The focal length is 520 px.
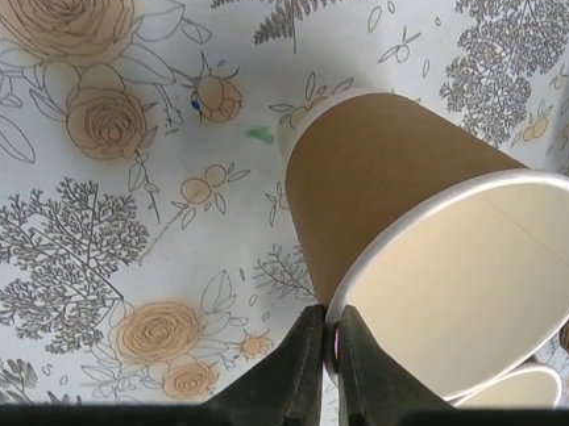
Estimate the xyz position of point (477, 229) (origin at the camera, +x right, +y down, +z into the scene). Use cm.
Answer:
(6.8, 0.6, 17.6)

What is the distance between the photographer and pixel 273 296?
26.4 cm

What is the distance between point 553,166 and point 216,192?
200 millimetres

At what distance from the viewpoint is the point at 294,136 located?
204mm

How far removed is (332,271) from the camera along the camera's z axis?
0.133m

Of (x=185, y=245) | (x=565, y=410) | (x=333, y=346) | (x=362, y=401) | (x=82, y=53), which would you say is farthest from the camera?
(x=185, y=245)

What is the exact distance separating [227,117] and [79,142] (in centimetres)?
5.3

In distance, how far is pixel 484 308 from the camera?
0.177 metres

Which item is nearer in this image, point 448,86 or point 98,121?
point 98,121

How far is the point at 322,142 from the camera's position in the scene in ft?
0.568

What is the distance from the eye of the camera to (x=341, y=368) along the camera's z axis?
93mm

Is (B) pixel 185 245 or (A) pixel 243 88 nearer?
(A) pixel 243 88

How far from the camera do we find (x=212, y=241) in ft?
0.760

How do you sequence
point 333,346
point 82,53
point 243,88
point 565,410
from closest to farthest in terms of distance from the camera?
point 565,410, point 333,346, point 82,53, point 243,88

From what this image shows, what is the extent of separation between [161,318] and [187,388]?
5.5cm

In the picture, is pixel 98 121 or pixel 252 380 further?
pixel 98 121

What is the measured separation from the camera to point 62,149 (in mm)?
188

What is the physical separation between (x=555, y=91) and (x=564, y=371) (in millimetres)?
315

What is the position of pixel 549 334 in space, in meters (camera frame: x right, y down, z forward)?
(0.089, 0.041, 0.164)

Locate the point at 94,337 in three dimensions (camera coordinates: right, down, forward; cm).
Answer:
(-8.5, 5.6, 23.6)

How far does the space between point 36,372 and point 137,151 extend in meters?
0.115

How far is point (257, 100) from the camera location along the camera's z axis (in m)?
0.205

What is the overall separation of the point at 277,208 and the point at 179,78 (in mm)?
72
